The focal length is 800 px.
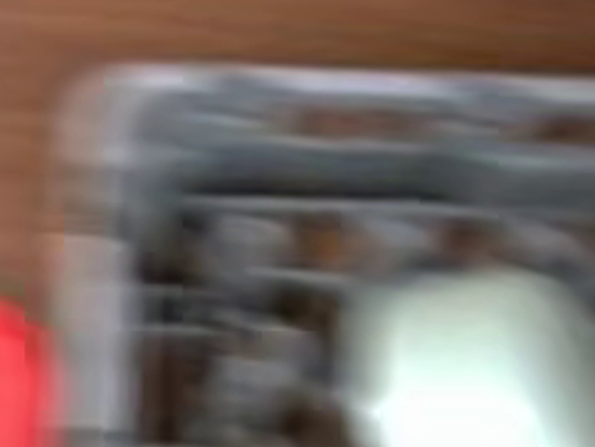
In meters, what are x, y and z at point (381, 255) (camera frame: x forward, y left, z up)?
(0.362, -0.036, -0.015)

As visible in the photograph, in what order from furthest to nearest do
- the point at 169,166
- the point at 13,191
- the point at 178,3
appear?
1. the point at 178,3
2. the point at 13,191
3. the point at 169,166

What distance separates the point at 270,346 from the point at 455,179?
0.344 feet

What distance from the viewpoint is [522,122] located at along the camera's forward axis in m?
0.33

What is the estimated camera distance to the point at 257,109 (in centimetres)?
30.9

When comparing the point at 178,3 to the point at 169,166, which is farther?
the point at 178,3

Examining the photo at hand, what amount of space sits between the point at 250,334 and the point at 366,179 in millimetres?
83

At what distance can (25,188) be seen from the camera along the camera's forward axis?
0.38m

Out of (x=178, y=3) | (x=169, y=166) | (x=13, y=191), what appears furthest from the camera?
(x=178, y=3)

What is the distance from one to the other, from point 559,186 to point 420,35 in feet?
0.44

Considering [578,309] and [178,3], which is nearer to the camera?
[578,309]

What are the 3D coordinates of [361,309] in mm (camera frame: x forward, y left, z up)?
(357, -27, -38)

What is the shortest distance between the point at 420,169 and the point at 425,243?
0.04m

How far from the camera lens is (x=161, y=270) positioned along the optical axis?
347 millimetres

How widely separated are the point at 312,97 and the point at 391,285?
3.77 inches

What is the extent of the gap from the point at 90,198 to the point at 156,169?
0.204ft

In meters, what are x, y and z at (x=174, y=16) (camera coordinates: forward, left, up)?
(0.429, 0.066, 0.109)

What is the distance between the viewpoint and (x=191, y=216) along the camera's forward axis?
0.36 meters

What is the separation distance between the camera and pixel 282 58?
0.43m

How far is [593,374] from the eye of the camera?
13.96 inches

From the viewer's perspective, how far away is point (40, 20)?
1.358 ft

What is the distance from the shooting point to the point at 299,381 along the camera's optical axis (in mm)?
344
